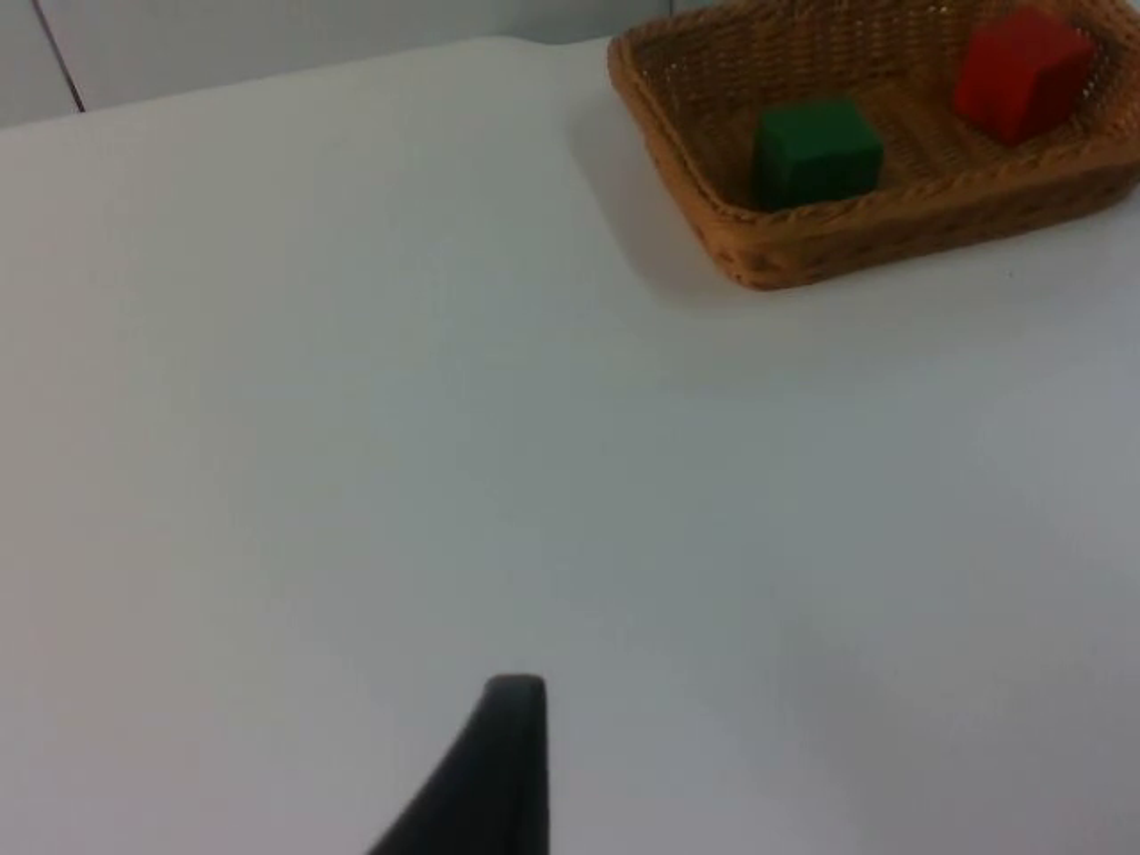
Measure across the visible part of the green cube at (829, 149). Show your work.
Actual size ≈ 6.4 cm
Opposite edges: (755, 161), (880, 142)
Size in the image = sqrt((880 - 755)^2 + (161 - 142)^2) = 126 px
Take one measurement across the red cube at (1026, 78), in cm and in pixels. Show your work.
Actual size ≈ 6.8 cm
Opposite edges: (970, 50), (1075, 103)
Size in the image = sqrt((1075 - 970)^2 + (103 - 50)^2) = 118 px
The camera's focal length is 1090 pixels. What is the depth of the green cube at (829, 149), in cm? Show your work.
Distance = focal length * actual size / size in the image = 1090 * 6.4 / 126 = 55.4 cm
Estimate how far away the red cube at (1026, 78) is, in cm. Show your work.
Distance = focal length * actual size / size in the image = 1090 * 6.8 / 118 = 62.8 cm
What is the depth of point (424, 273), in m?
0.590
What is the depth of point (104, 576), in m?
0.469
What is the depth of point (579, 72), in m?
0.710
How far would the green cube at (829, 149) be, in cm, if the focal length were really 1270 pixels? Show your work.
Distance = focal length * actual size / size in the image = 1270 * 6.4 / 126 = 64.5 cm
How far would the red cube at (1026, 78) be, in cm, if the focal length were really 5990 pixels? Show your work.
Distance = focal length * actual size / size in the image = 5990 * 6.8 / 118 = 345.2 cm
